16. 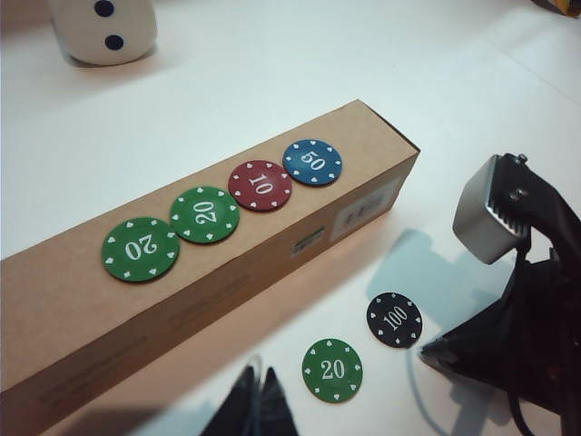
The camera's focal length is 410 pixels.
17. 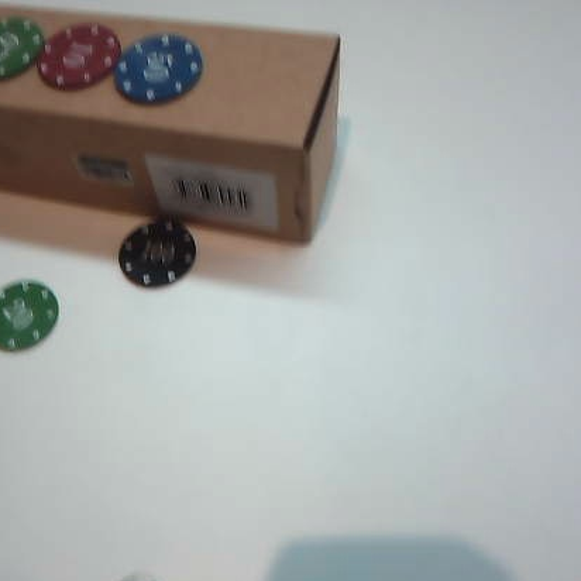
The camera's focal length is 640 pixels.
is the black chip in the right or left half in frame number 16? right
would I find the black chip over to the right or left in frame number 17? left
